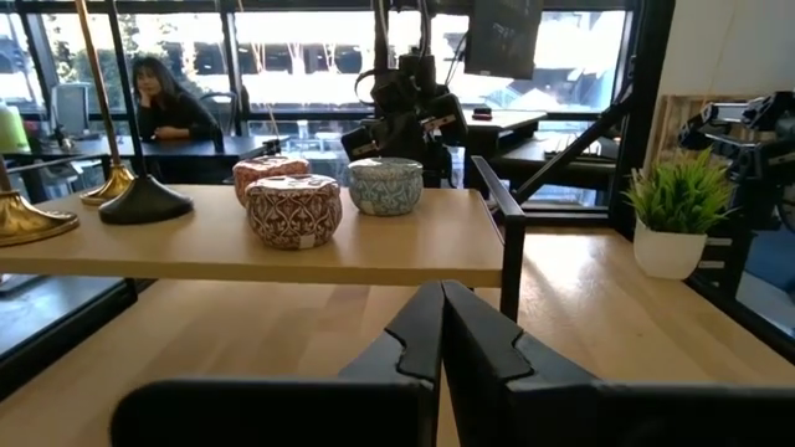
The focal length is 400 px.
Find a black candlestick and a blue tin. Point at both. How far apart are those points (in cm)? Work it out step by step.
Black candlestick: pixel (150, 204), depth ≈ 31.8 cm
Blue tin: pixel (385, 190), depth ≈ 31.7 cm
Difference across the image ≈ 18.8 cm
Depth difference = 31.8 - 31.7 = 0.1 cm
Distance = √(difference across the image² + depth difference²) = √(18.8² + 0.1²) = 18.8 cm
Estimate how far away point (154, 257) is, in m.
0.25
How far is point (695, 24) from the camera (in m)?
2.73
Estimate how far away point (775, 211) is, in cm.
71.2
